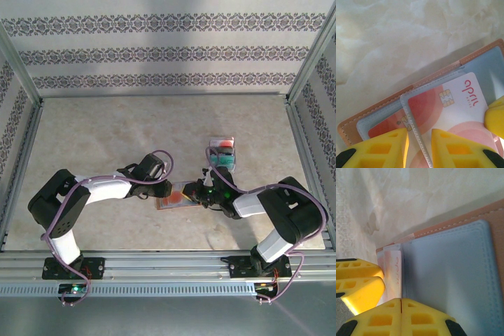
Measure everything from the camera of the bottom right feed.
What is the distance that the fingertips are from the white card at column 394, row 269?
3.0 centimetres.
